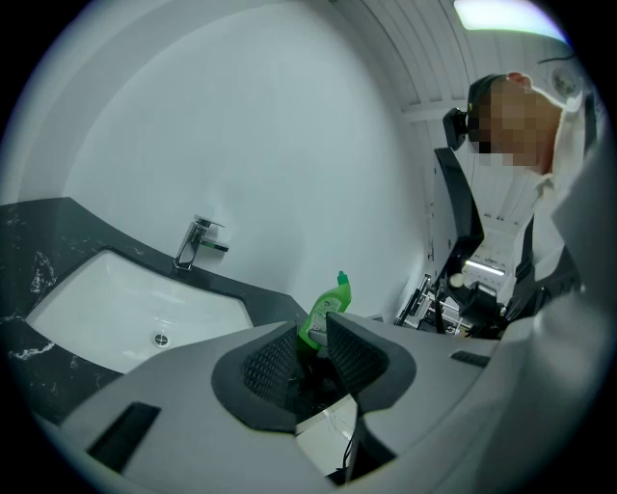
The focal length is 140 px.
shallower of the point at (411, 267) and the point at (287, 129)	point at (287, 129)
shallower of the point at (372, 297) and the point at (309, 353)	point at (309, 353)
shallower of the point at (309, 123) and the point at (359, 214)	point at (309, 123)
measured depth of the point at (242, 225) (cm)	50
